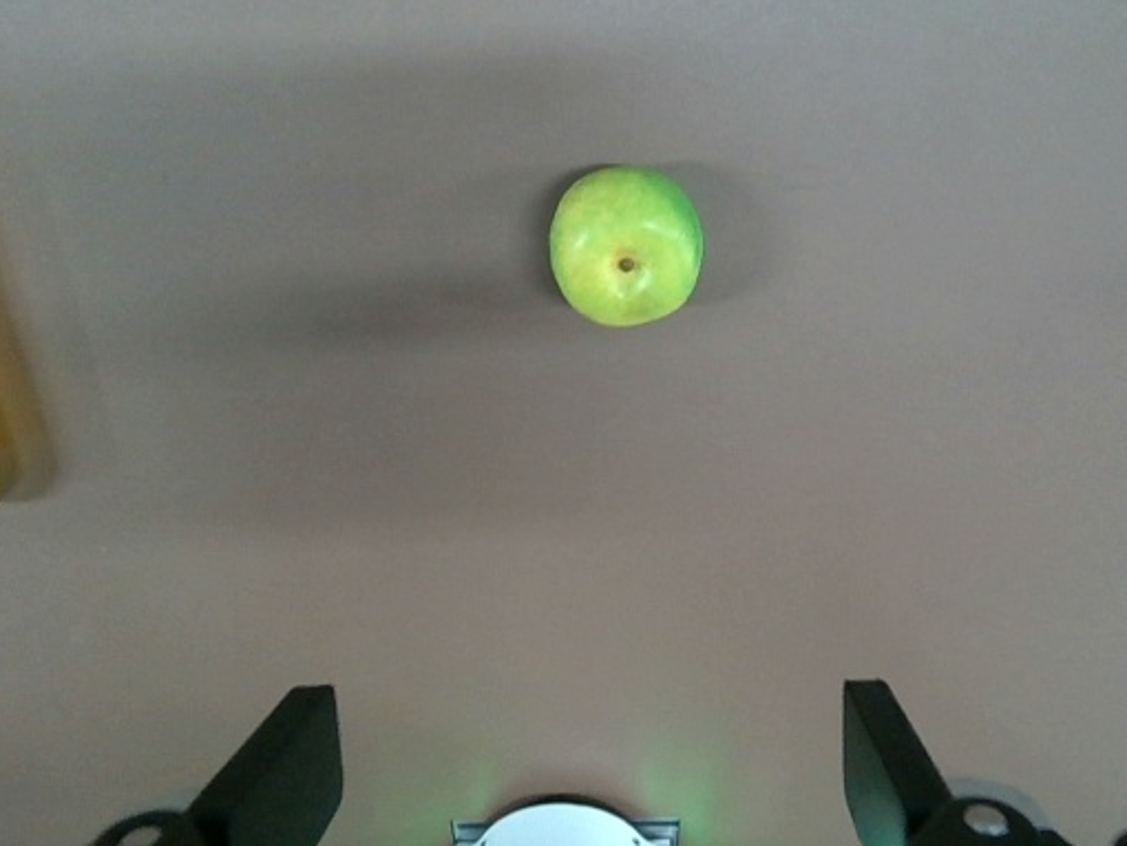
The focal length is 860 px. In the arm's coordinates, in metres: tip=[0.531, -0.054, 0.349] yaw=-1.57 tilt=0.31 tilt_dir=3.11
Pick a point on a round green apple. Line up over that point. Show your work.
Round green apple: at (626, 230)
Going straight down, the gripper lands at: (623, 265)
Error right in the picture ≈ 0.002 m
Error up in the picture ≈ 0.018 m
Picture right, in the arm's axes = (cos(yaw), sin(yaw)) = (cos(-1.57), sin(-1.57)) = (0.001, -1.000)
Picture up, in the arm's axes = (-sin(yaw), cos(yaw)) = (1.000, 0.001)
Move = error right · picture right + error up · picture up = 0.002 · (0.001, -1.000) + 0.018 · (1.000, 0.001) = (0.018, -0.002) m
New position = tip + move = (0.531, -0.054) + (0.018, -0.002) = (0.549, -0.056) m
Length of the move = √(0.018² + (-0.002)²) = 0.018 m
Lined up already (within 0.02 m)? 0.018 < 0.02, so yes
